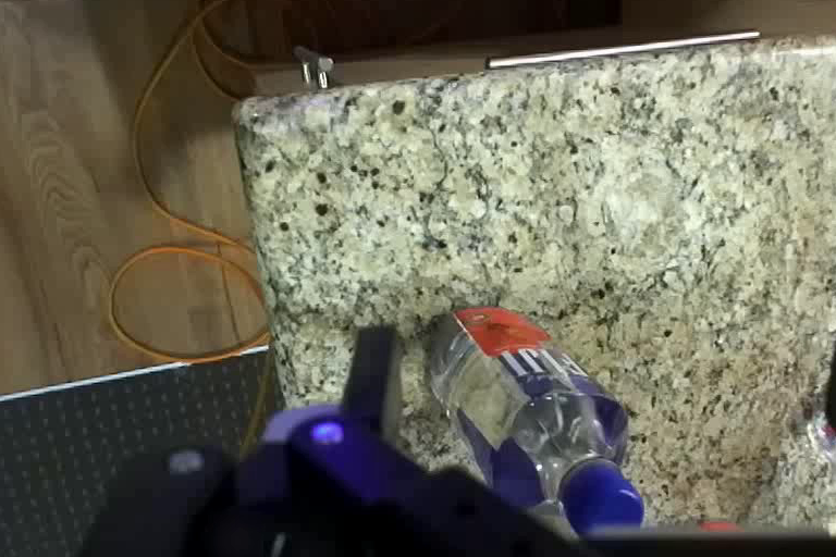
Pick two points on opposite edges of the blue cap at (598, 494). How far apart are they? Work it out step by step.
Physical size: about 3.0 cm
Endpoints: (562, 501), (635, 488)
Size in pixels = sqrt((635 - 562)^2 + (501 - 488)^2) = 74 px
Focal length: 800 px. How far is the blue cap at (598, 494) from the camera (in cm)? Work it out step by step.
Distance from the camera = focal length * physical size / size in pixels = 800 * 3.0 / 74 = 32.4 cm
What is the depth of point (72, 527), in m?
1.328
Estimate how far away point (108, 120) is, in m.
1.151
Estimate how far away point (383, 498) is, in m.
0.093
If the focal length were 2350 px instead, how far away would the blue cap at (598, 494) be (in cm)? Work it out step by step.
Distance from the camera = focal length * physical size / size in pixels = 2350 * 3.0 / 74 = 95.3 cm
